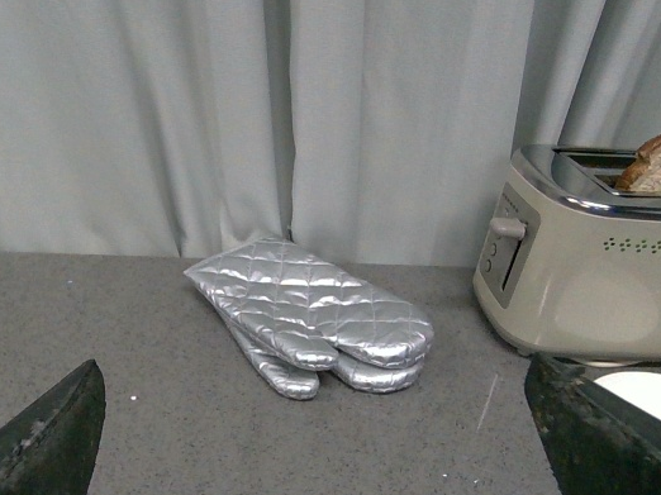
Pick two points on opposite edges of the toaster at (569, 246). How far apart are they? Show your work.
Real size ≈ 22.5 cm
Edge pixels: (569, 148), (569, 356)
Size in pixels = 356 − 148 = 208 px
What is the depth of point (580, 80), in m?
0.574
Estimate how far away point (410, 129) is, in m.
0.598
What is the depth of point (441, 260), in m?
0.690
